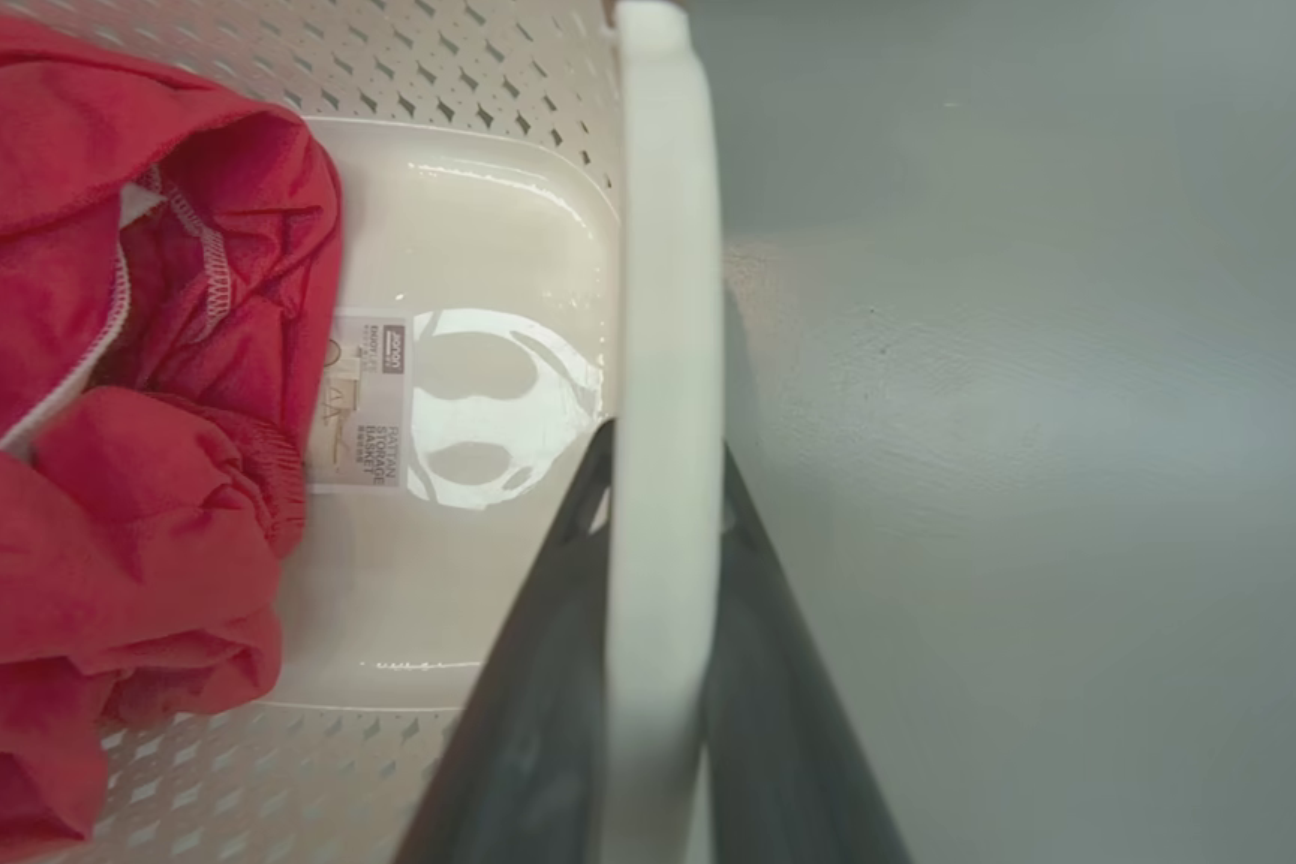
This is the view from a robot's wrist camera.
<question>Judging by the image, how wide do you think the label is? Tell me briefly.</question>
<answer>24 mm, roughly.</answer>
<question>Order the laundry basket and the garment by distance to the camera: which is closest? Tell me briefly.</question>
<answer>The garment, I think.</answer>
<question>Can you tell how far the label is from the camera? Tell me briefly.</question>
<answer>The depth is 205 mm.</answer>
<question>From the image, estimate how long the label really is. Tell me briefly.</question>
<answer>That's around 49 mm.</answer>
